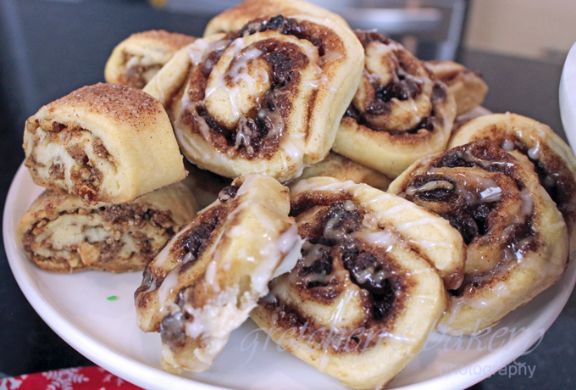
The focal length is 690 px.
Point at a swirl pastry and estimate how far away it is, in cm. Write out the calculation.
Pixel: (262, 96)
Edges: (174, 123), (362, 62)
Span in the image = √((362 - 174)² + (123 - 62)²) = 198 px
Physical span ≈ 7.0 cm
Depth = focal length × physical span / span in the image = 690 × 7.0 / 198 = 24.4 cm
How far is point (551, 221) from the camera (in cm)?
22.0
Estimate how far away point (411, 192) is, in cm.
22.8
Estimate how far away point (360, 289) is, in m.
0.20
